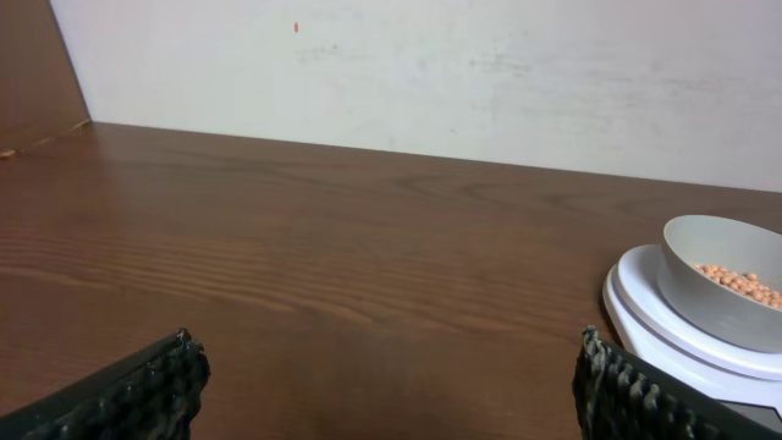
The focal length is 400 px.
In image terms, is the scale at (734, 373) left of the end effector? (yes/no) No.
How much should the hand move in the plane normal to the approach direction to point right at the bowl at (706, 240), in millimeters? You'd move 265 millimetres right and 89 millimetres down.
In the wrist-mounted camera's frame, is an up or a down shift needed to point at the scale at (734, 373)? Camera frame says down.
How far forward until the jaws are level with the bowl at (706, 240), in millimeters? Around 221 millimetres to go.
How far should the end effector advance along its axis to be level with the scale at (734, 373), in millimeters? 125 millimetres more.
